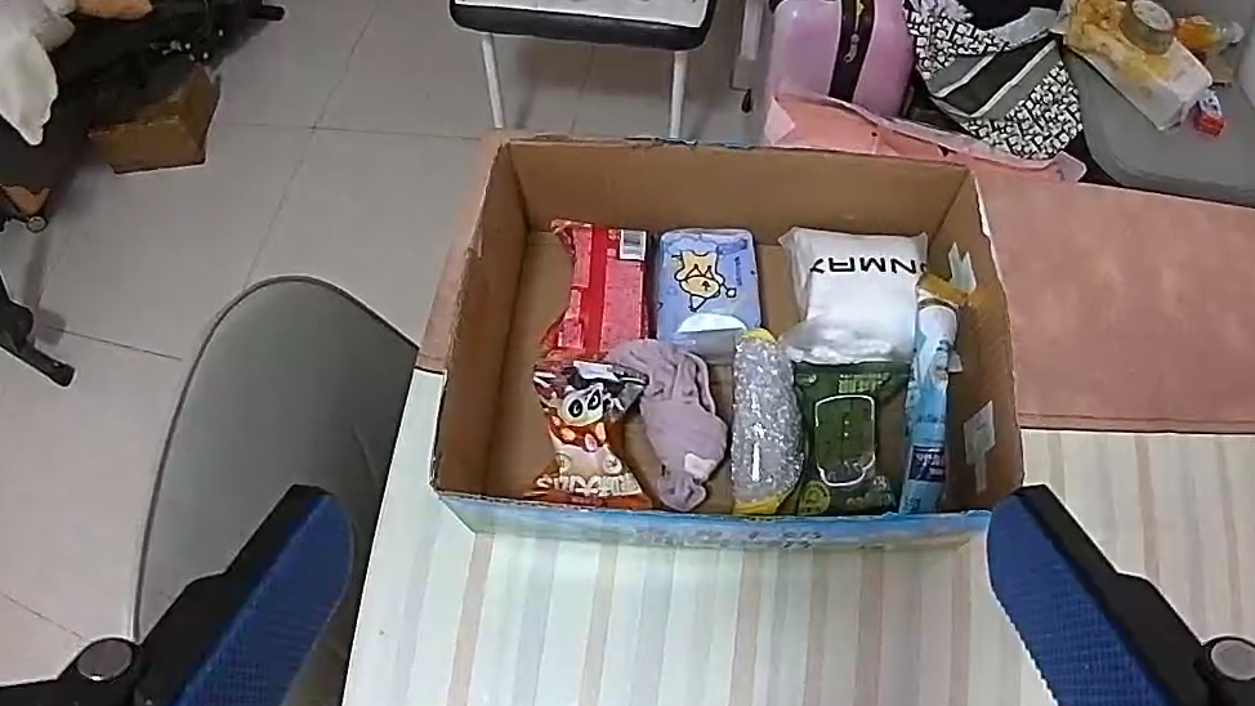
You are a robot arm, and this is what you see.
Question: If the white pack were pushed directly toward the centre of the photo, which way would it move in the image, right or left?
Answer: left

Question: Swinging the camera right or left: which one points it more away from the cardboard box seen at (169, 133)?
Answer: right

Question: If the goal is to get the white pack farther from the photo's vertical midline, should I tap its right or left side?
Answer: left

